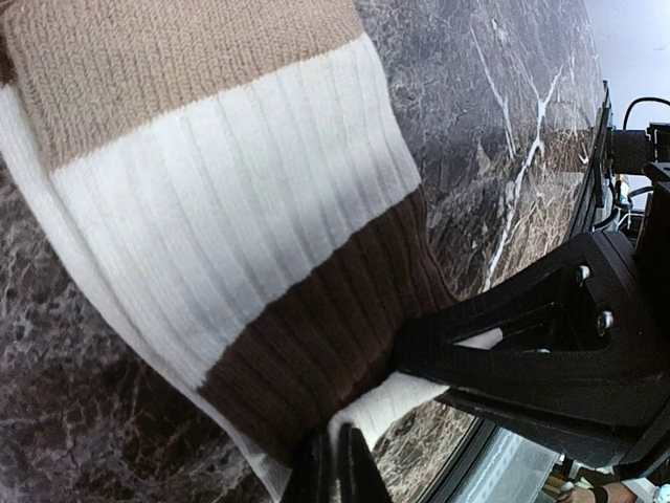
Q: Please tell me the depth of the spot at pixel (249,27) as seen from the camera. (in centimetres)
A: 6.9 centimetres
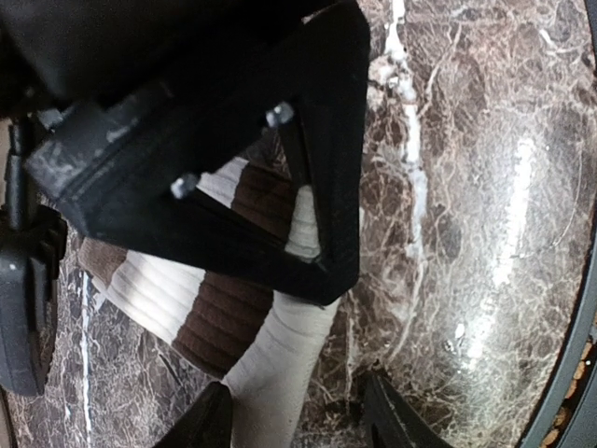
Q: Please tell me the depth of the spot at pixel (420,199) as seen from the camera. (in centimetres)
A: 10.6 centimetres
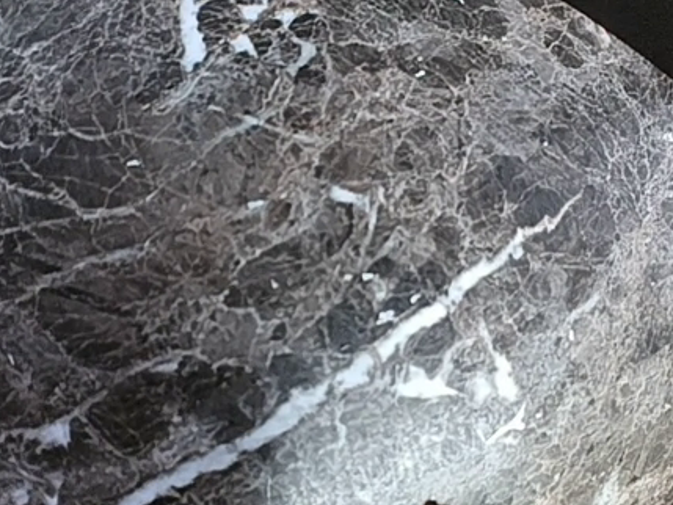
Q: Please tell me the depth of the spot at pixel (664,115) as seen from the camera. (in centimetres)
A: 20.0 centimetres
